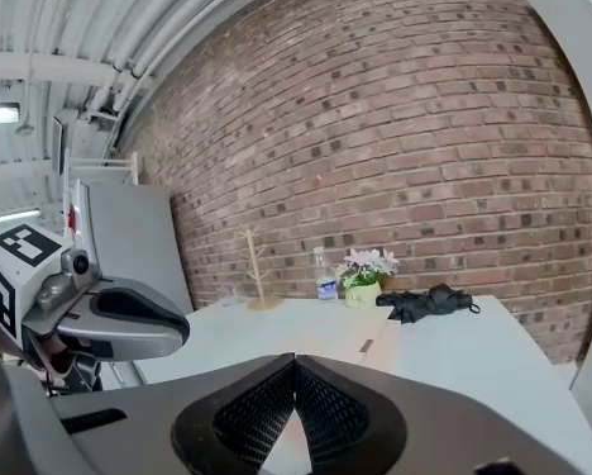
the spot at (261, 351) depth - 451 mm.
dist the spot at (265, 305) to the spot at (373, 150) - 730 mm.
the spot at (265, 305) depth (from camera) - 760 mm.
the spot at (176, 280) z distance from camera - 1069 mm.
estimated 3D distance, the spot at (178, 158) to the spot at (421, 164) - 1346 mm.
the spot at (230, 110) observed depth - 888 mm.
the spot at (178, 158) vs the spot at (373, 150) farther - The spot at (178, 158).
the spot at (421, 164) depth estimate - 553 mm.
